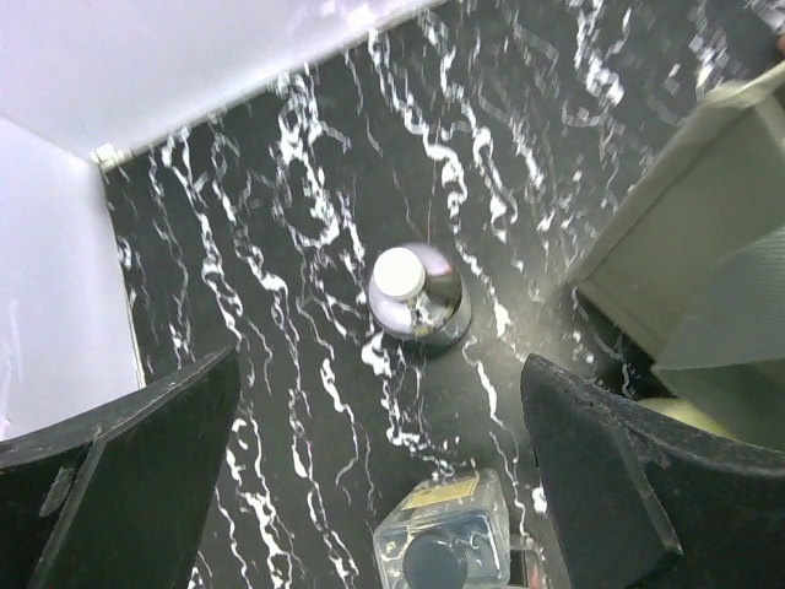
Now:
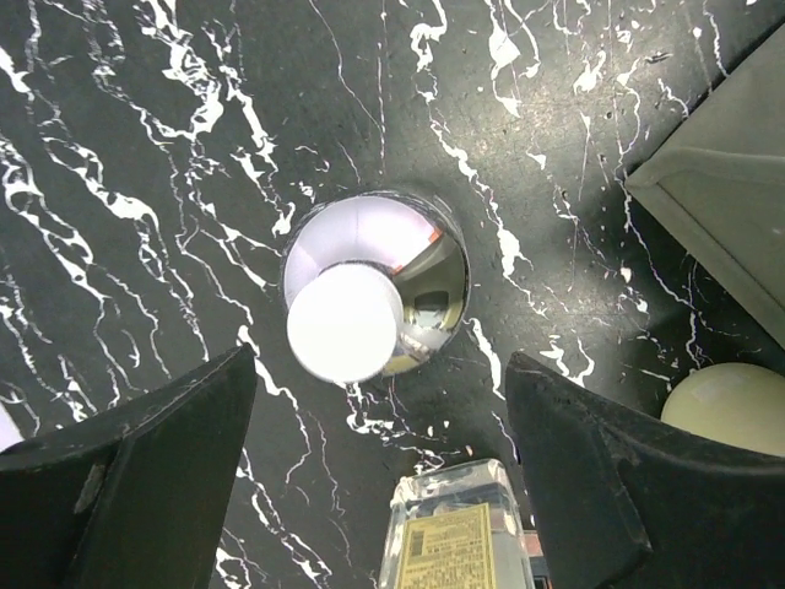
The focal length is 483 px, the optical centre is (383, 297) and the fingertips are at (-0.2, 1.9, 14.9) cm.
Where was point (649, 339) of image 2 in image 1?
[597, 381]
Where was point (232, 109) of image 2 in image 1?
[344, 232]
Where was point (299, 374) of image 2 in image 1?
[359, 395]
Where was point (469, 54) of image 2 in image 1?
[478, 209]
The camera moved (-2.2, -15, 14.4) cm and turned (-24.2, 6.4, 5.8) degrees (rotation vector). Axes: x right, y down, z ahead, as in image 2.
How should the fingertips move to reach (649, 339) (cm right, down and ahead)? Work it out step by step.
Same point in image 1: (597, 381)
Lens distortion: small
Corrected for the turn = (597, 381) rotated by (24.2, -6.4, -5.8) degrees = (536, 155)
Shift in y = 155 - 339 = -184 px
Pixels from centre = 155 - 297 = -142 px
Depth = (focal length * move down - pixels from centre * move ahead) / shift = (483 * (-15) - (-142) * 14.4) / (-184) = (-7245 - (-2044.8)) / (-184) = -5200.2 / (-184) = 28.3 cm
Right of the camera: about 15.8 cm
Down from the camera: about 2.5 cm
Offset = (right, down, depth) - fingertips = (15.8, 2.5, 28.3) - (-0.2, 1.9, 14.9) = (16.0, 0.6, 13.4) cm
Would closing now pinch that exact spot? no
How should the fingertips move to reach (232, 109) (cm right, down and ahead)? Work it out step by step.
Same point in image 1: (344, 232)
Lens distortion: small
Corrected for the turn = (344, 232) rotated by (24.2, -6.4, -5.8) degrees = (258, 2)
Shift in y = 2 - 109 = -107 px
Pixels from centre = 2 - 297 = -295 px
Depth = (focal length * move down - pixels from centre * move ahead) / shift = (483 * (-15) - (-295) * 14.4) / (-107) = (-7245 - (-4248)) / (-107) = -2997 / (-107) = 28.0 cm
Right of the camera: about -8.8 cm
Down from the camera: about -11.0 cm
Offset = (right, down, depth) - fingertips = (-8.8, -11.0, 28.0) - (-0.2, 1.9, 14.9) = (-8.6, -12.9, 13.1) cm
Would closing now pinch that exact spot? no
